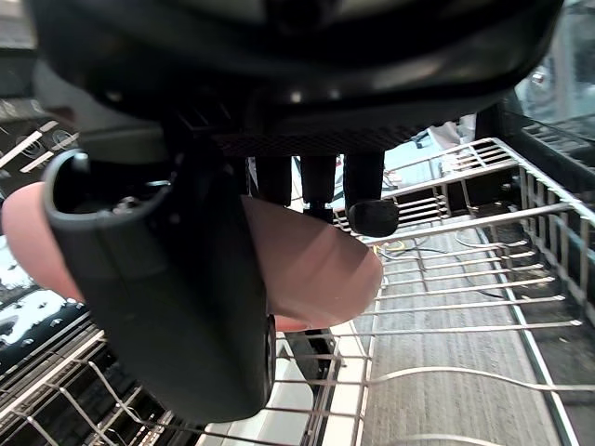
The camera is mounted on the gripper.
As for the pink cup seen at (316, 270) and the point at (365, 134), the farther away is the pink cup seen at (316, 270).
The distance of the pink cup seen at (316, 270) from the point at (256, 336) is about 31 millimetres.
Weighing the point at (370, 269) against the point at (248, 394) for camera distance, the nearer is the point at (248, 394).
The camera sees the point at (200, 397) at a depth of 65 millimetres.
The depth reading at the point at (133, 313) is 51 millimetres.
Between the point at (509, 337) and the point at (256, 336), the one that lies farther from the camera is the point at (509, 337).
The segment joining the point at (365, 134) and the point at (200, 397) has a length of 74 millimetres.
